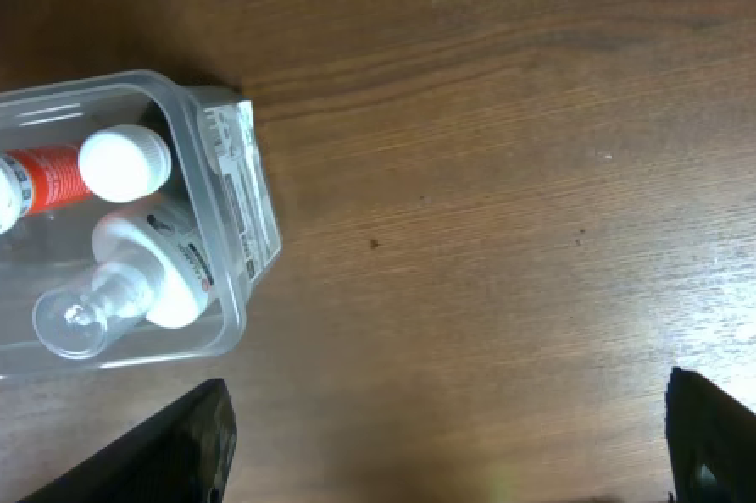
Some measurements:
<question>Which way, right or left, should you tell someone standing behind the camera and facing the same way to turn so the white lotion bottle seen at (148, 280) is straight ahead?
A. left B. right</question>
<answer>A</answer>
<question>Suppose you trimmed away the left half of the picture. Would most of the white lotion bottle seen at (148, 280) remain?
A. yes B. no</question>
<answer>B</answer>
